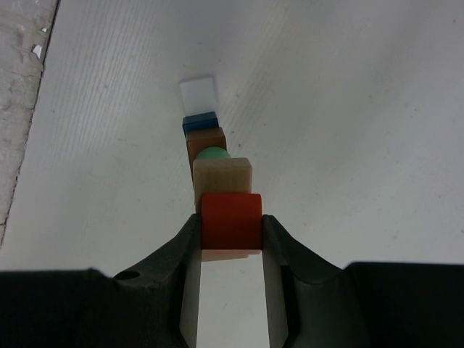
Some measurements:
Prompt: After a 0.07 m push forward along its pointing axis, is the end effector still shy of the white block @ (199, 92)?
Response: yes

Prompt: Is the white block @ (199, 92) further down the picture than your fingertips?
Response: no

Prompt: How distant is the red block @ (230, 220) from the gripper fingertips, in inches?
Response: 0.4

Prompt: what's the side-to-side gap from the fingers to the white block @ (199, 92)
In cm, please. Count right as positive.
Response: -3.5

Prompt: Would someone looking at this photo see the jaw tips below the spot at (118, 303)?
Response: no

